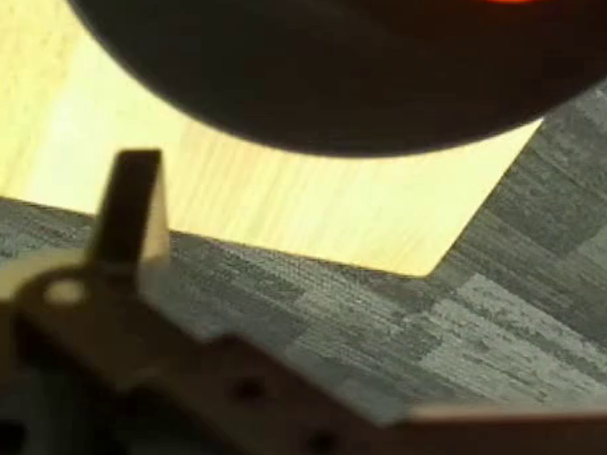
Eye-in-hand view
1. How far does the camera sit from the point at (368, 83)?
27.4 cm
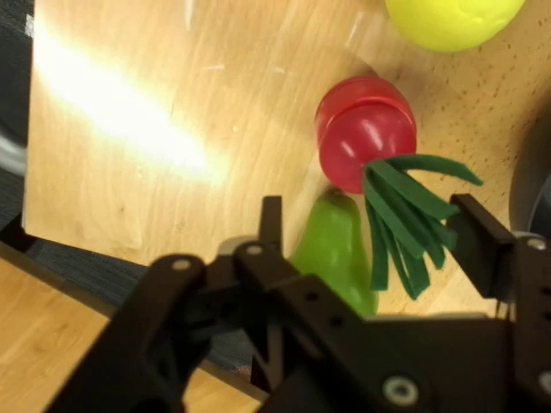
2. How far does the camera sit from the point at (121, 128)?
24.7 cm
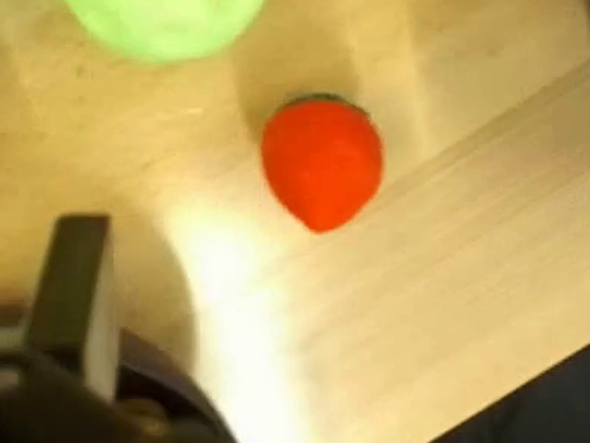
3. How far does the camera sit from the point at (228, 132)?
40.1 cm
